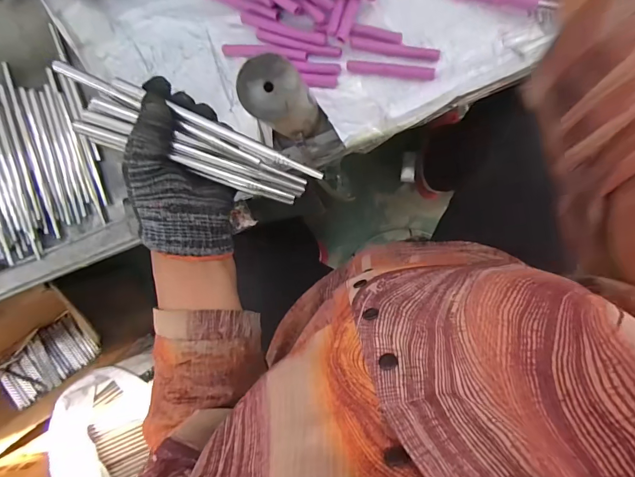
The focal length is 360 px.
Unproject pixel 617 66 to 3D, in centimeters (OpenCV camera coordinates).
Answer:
(18.9, -10.8, 20.9)

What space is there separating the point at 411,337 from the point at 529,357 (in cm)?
7.5

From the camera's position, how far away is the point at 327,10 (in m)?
0.424

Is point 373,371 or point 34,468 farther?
point 34,468

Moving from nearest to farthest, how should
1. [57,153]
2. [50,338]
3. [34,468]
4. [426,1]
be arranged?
[426,1]
[57,153]
[34,468]
[50,338]

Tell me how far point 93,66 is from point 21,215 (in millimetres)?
223

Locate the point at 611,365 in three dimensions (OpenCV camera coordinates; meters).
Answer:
(0.142, 0.061, 0.160)

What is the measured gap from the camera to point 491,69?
40.0cm

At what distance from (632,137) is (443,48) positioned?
27.2 cm

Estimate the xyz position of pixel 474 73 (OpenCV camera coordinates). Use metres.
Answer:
(0.185, -0.192, 0.405)

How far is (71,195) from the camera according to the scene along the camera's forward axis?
1.796 feet

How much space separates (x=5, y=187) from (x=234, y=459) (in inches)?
20.26

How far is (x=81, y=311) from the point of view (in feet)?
3.082

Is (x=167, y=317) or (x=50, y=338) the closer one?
(x=167, y=317)

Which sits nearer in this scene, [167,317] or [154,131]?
[154,131]

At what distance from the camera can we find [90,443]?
0.926 metres

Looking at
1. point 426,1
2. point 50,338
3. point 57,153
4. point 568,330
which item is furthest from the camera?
point 50,338

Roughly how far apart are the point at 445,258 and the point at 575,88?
0.690 feet

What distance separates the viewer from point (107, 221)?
548 mm

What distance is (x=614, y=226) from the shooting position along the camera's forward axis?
0.760 feet

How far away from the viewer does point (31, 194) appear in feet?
1.776

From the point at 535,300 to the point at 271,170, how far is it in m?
0.234

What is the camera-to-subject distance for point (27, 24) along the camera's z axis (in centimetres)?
52.0
